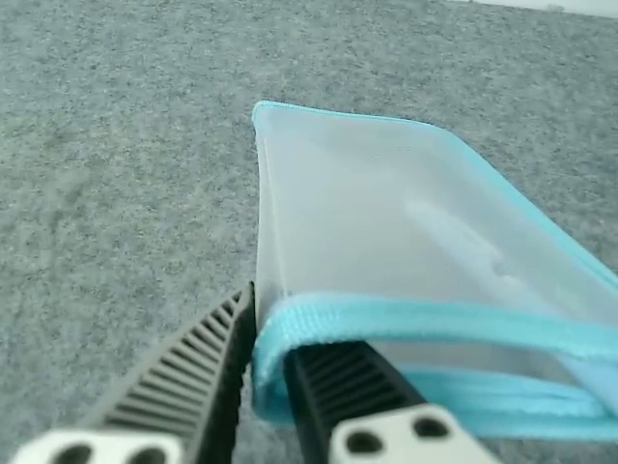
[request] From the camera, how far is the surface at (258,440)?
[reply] approximately 7.4 in
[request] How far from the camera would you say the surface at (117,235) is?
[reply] approximately 9.0 in
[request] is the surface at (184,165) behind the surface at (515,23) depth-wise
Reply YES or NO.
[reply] NO
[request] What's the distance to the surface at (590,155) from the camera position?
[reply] approximately 11.5 in
